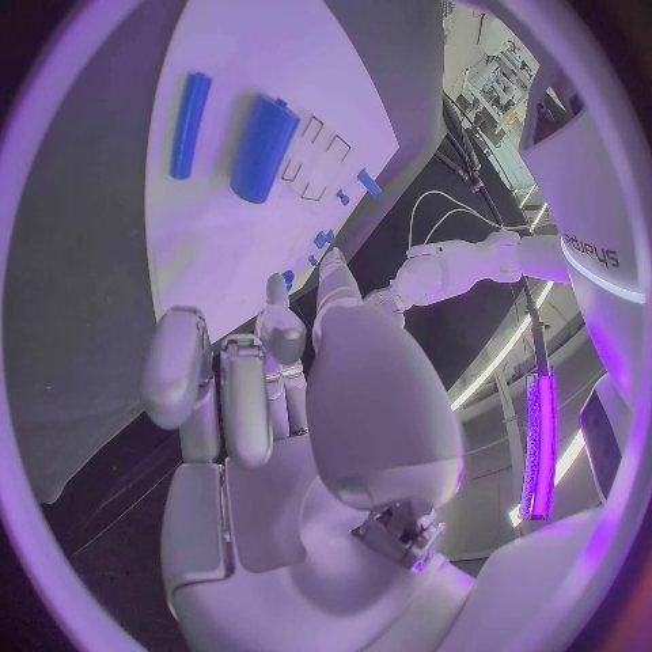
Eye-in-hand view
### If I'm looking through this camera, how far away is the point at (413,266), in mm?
about 390 mm

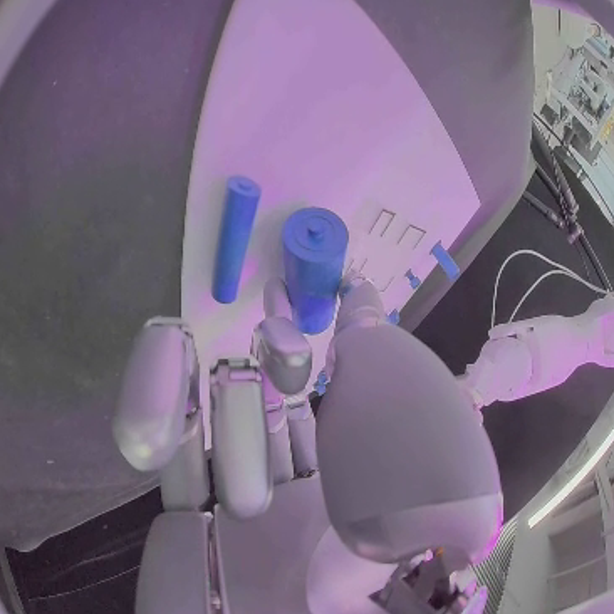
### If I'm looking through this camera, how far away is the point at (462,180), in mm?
about 205 mm

